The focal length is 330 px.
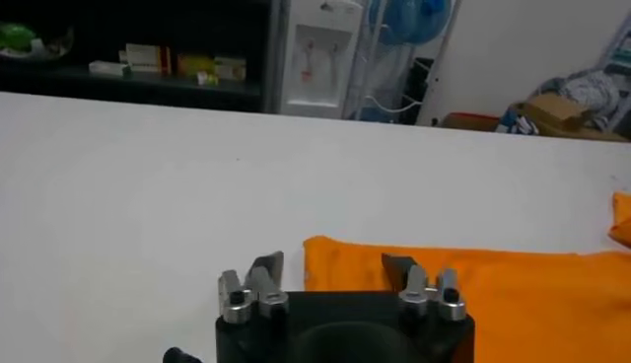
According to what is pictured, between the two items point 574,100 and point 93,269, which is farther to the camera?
point 574,100

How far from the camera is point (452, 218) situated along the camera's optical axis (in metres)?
0.303

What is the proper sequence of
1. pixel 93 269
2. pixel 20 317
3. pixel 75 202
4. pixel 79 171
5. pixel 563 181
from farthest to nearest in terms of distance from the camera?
pixel 563 181, pixel 79 171, pixel 75 202, pixel 93 269, pixel 20 317

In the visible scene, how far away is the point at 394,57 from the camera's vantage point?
5.740ft

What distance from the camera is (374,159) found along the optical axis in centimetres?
37.6

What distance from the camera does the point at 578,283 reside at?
0.250 meters

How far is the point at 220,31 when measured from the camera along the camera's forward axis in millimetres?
1508

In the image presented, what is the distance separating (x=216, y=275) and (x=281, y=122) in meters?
0.251

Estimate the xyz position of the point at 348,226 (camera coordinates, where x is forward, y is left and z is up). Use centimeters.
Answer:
(27.0, -2.7, -3.3)

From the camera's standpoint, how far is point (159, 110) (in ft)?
1.287

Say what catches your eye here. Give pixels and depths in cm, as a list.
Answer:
- shirt (513, 297): 23.1 cm

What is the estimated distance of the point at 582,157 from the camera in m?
0.491

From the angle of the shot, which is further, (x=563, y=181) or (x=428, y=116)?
(x=428, y=116)

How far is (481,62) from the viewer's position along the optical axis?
1.863 meters

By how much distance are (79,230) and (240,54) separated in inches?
59.83

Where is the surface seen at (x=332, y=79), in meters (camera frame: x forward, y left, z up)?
(1.414, -0.074, 0.466)

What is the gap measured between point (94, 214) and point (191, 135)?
143 millimetres

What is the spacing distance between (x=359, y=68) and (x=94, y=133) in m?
1.602
